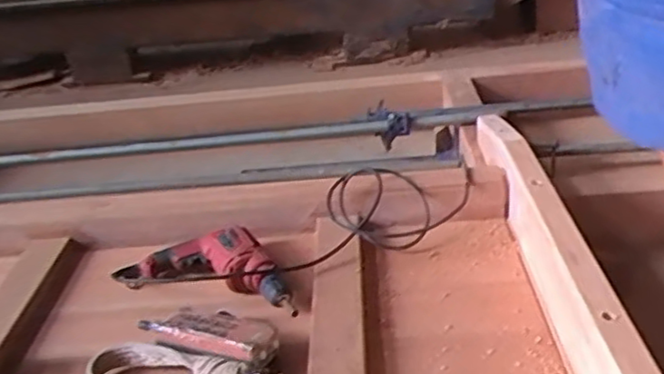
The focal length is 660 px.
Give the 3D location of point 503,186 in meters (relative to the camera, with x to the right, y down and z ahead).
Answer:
(0.300, -0.001, 1.154)

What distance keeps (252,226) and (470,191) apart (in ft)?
1.252

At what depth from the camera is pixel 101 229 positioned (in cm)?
110.4

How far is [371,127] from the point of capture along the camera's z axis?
5.071 feet

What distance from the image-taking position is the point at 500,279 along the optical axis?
1029mm

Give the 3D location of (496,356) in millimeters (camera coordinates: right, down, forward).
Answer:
(221, 227, 888)

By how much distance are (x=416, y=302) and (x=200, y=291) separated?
0.333 m

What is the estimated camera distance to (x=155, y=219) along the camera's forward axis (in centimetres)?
112.2

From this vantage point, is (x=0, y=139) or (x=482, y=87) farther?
(x=482, y=87)

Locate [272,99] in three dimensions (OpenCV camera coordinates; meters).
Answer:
(-0.159, -0.234, 1.767)

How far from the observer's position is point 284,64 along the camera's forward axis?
7.828 ft

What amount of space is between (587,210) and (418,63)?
4.491 feet

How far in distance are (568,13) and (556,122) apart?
4.276 ft

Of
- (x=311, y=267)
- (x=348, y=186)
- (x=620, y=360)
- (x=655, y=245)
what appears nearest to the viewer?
(x=620, y=360)

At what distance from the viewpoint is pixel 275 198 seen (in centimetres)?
114.9

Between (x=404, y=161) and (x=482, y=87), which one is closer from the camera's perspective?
(x=404, y=161)

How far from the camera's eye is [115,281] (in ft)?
3.313

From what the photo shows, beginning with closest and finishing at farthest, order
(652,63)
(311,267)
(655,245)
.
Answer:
1. (652,63)
2. (311,267)
3. (655,245)

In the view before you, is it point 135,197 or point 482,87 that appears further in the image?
point 482,87

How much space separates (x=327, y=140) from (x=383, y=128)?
183 millimetres

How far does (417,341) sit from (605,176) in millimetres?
894

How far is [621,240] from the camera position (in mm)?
1247

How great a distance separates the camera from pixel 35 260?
1090 mm
